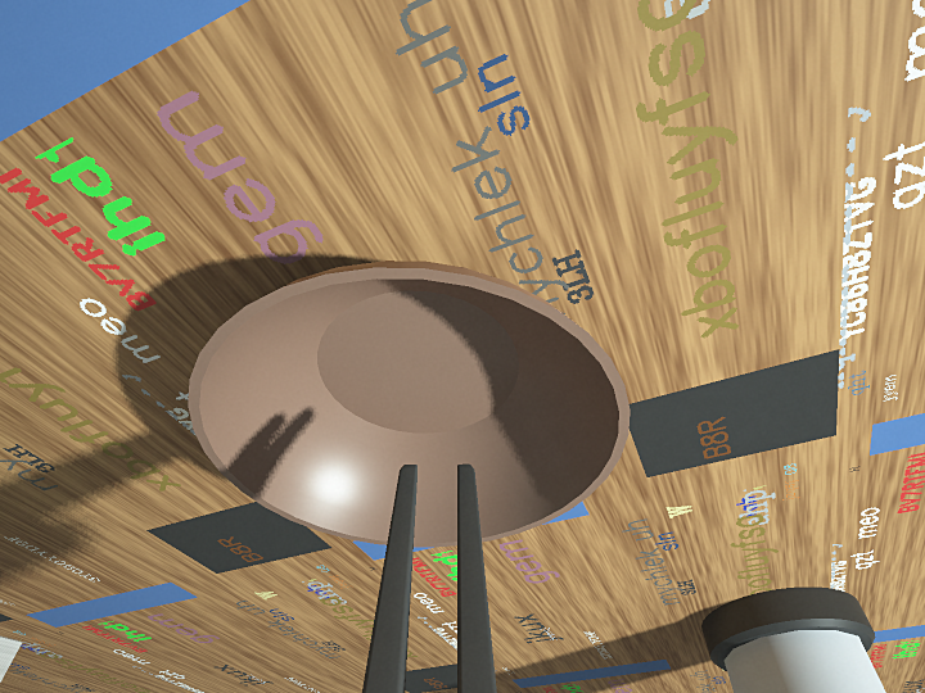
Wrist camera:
how far the bowl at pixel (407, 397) from gripper fingers
In centimetres, please. No need to be exact. Digits only.
Answer: 6
Q: lateral offset of the spot at pixel (312, 628) from the end effector's fingertips. In centimetres, please. No need to be exact. Digits only. Use signs: + is left.
Answer: +9
For this frame, decide whether the end effector is aligned with the spot at pixel (774, 105) to within 4 centimetres. Answer yes or no.
Answer: no
